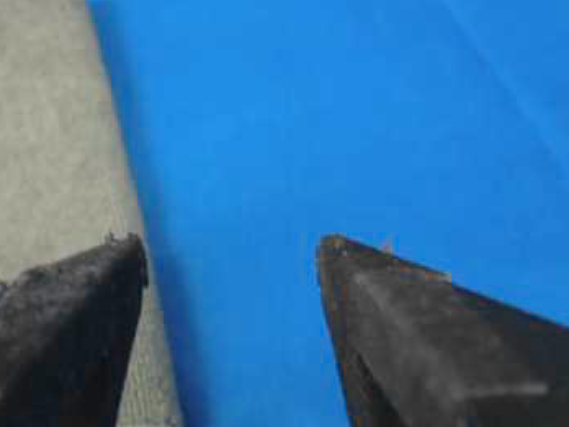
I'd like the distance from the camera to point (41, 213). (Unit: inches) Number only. 16.1
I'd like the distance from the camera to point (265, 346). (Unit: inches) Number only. 15.1
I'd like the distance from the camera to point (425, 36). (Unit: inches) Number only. 18.8
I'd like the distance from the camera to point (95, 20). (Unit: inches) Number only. 19.2
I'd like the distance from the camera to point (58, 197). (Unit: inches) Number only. 16.3
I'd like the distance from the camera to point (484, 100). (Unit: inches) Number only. 17.8
